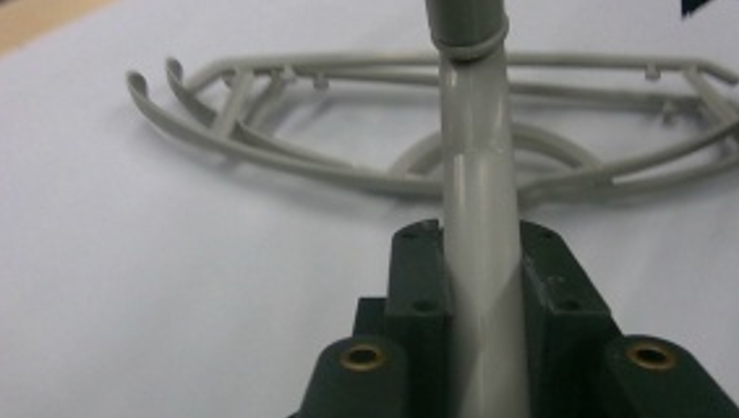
So how far away from us is the surface at (220, 202) in this picture, in cm? Roughly is fine. Leave out the unit. Answer: 32
So how far away from us is the surface at (534, 406) in this picture, in cm? Roughly is fine. Leave out the unit. Answer: 8
So how far away from us is the surface at (249, 353) in this picture, in cm? Roughly is fine. Leave out the unit. Answer: 27
So how far away from us is the surface at (667, 333) in this picture, in cm? Roughly is fine. Leave out the unit. Answer: 27
So how far away from us is the surface at (312, 252) in this picture, in cm? Roughly is fine. Leave out the unit. Answer: 30
